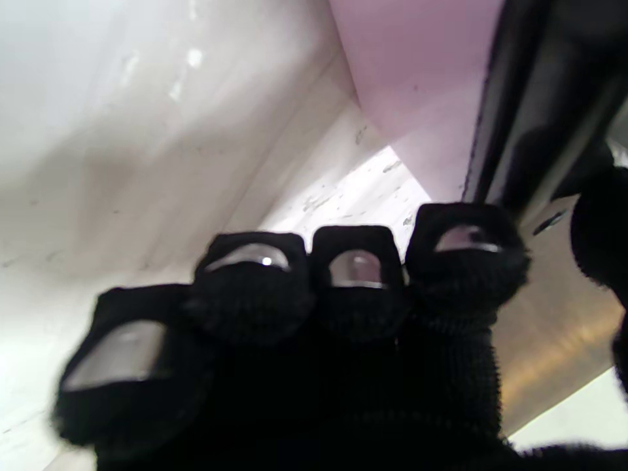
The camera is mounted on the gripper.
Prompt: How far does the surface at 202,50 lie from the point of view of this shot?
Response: 8.9 cm.

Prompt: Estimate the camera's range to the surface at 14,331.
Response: 13.4 cm.

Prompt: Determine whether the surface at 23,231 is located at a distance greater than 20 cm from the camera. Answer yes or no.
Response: No.

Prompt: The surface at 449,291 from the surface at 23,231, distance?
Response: 11.2 cm.

